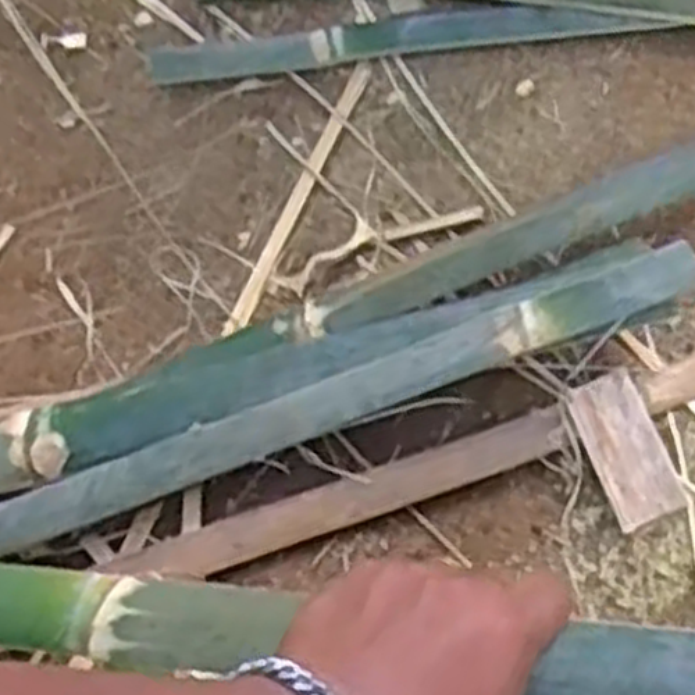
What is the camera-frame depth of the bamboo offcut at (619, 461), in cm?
61.9
